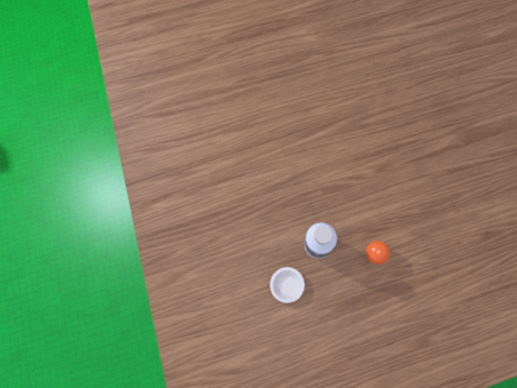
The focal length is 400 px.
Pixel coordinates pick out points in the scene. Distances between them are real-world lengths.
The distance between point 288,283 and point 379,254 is 0.176 m.
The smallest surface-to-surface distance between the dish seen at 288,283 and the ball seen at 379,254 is 0.127 m.
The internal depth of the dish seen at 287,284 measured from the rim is 0.012 m.
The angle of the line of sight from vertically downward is 17°.
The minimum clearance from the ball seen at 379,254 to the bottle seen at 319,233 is 0.063 m.
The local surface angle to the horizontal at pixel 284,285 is 0°.
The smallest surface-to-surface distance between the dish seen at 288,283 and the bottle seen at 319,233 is 0.039 m.
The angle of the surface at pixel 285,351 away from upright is 90°.
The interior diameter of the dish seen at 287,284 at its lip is 0.053 m.
